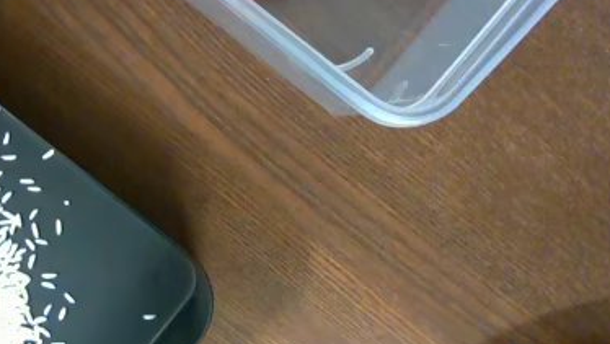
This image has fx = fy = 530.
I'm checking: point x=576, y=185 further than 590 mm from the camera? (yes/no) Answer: no
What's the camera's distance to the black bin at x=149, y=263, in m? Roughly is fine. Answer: approx. 0.24 m
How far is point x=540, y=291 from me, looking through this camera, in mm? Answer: approx. 265 mm
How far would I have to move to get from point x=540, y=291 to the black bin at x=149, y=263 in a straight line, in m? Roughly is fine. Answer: approx. 0.19 m
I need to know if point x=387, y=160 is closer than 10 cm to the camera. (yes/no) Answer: no
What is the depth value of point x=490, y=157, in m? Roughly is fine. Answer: approx. 0.26 m
